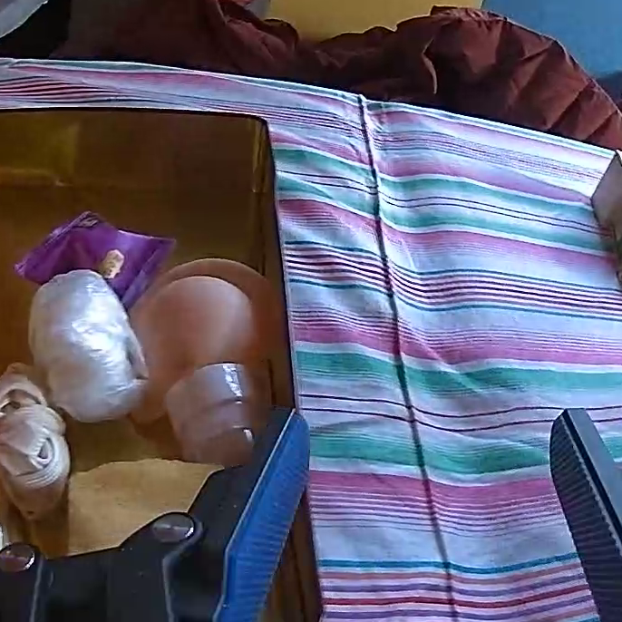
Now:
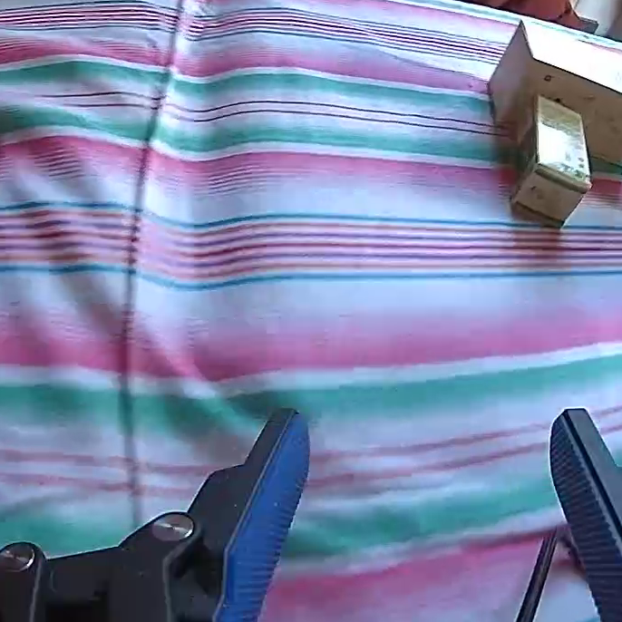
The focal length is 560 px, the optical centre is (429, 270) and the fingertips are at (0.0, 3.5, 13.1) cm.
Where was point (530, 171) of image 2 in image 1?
out of view
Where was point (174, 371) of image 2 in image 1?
[427, 355]
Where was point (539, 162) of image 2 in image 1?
out of view
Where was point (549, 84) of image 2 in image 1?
out of view
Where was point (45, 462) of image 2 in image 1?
[345, 401]
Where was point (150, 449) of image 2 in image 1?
[418, 400]
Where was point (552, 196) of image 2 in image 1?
out of view
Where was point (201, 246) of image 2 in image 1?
[427, 285]
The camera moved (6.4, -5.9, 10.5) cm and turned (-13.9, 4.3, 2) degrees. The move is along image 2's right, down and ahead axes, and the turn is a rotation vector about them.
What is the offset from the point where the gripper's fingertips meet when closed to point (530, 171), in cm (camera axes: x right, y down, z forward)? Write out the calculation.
Match in image 1: out of view, so can't triangulate
Depth ~ 26.5 cm
Right of the camera ~ 4.9 cm
Down from the camera ~ -4.8 cm
From the fingertips = (right, down, depth) - fingertips = (4.9, -4.8, 26.5) - (0.0, 3.5, 13.1) = (4.9, -8.3, 13.4) cm
Would the fingertips close on that exact spot? no
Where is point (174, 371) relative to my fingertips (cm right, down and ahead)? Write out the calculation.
Match in image 1: (427, 355)
Lens distortion: too large to triangulate
Depth ~ 17.2 cm
Right of the camera ~ -8.6 cm
Down from the camera ~ 3.4 cm
From the fingertips = (right, down, depth) - fingertips = (-8.6, 3.4, 17.2) - (0.0, 3.5, 13.1) = (-8.6, -0.1, 4.1) cm
Would the fingertips close on that exact spot? no
